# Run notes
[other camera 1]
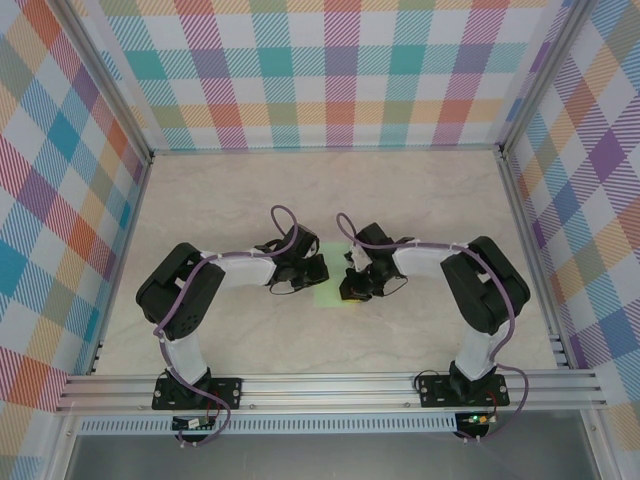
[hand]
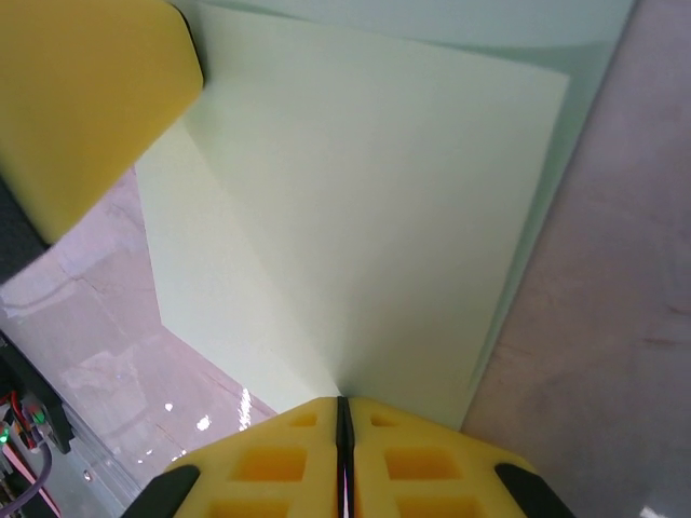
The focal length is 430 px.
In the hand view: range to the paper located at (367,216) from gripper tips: 4.9cm
